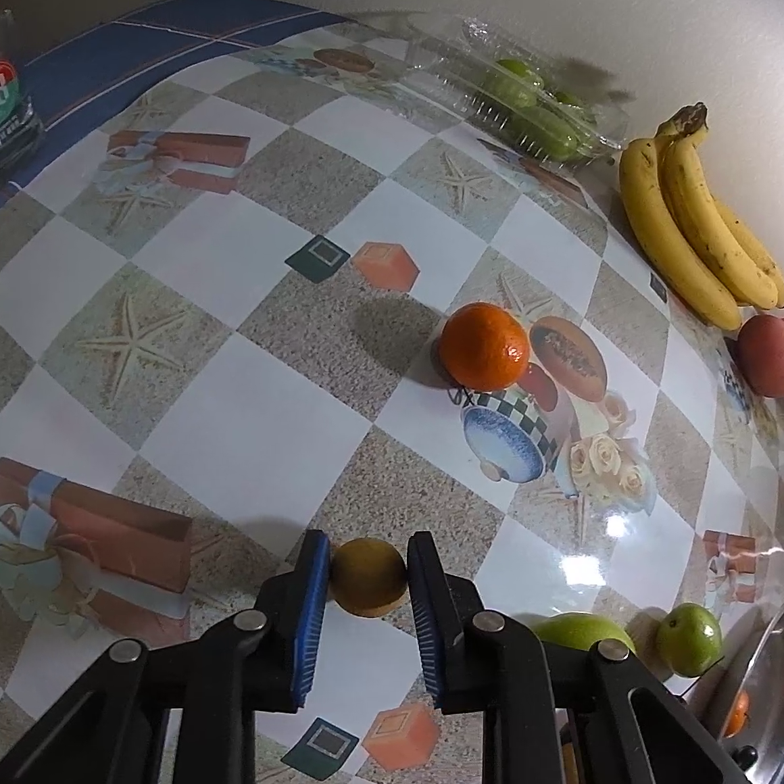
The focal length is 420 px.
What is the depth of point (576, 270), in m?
0.208
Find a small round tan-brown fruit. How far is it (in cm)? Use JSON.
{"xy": [369, 580], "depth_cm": 11.5}
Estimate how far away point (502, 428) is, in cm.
17.0
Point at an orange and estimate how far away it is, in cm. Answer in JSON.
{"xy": [482, 343], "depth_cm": 14.4}
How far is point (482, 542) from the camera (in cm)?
15.5
